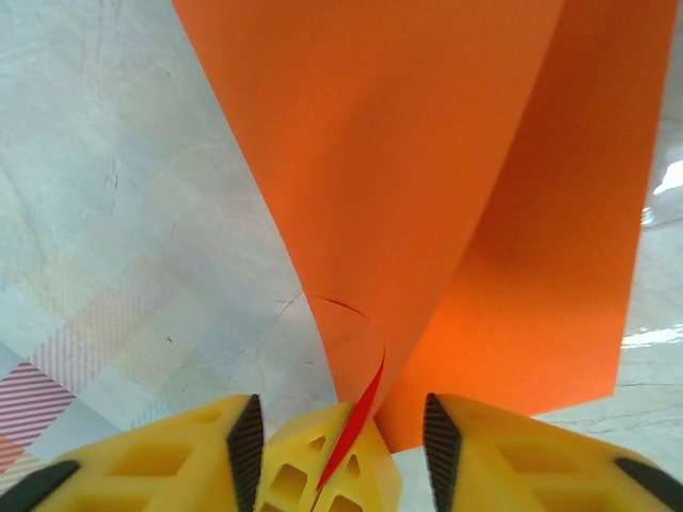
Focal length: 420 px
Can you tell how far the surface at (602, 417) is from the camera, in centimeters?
I'd say 12.6 cm.
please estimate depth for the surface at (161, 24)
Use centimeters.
10.2 cm.
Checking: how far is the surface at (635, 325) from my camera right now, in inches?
About 3.9 in from the camera.
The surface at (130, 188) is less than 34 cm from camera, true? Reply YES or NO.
YES
